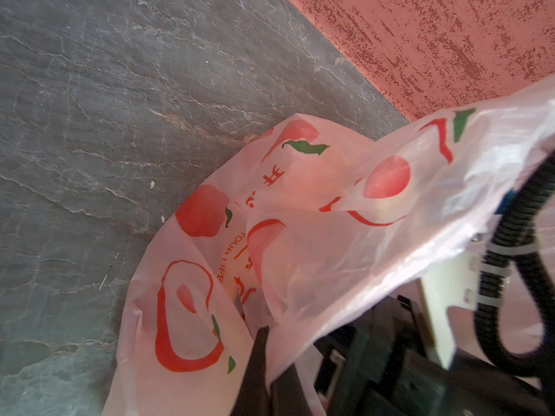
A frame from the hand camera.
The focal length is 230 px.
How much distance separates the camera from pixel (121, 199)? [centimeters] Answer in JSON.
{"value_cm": 18.0}
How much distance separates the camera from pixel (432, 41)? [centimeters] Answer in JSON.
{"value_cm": 42.1}
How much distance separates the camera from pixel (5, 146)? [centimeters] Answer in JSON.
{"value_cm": 14.9}
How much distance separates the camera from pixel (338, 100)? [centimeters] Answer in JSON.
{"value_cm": 39.3}
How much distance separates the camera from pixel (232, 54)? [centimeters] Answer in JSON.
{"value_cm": 28.3}
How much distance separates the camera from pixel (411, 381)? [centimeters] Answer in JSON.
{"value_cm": 9.2}
